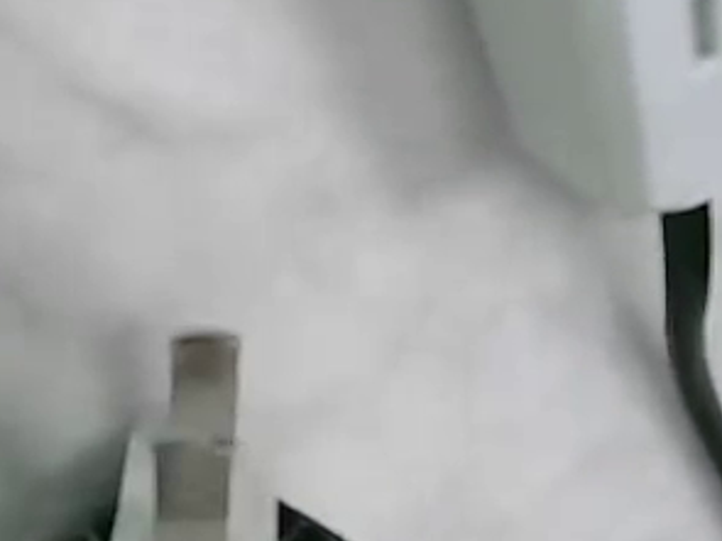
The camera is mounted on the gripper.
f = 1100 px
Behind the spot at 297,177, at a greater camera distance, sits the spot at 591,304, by 2.9 centimeters.
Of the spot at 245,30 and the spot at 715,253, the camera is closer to the spot at 245,30.
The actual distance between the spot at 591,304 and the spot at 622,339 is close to 0.9 centimeters.
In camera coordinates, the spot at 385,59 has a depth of 9.8 centimeters.
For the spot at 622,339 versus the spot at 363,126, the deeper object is the spot at 622,339.
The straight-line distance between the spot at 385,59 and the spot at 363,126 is 0.6 centimeters.
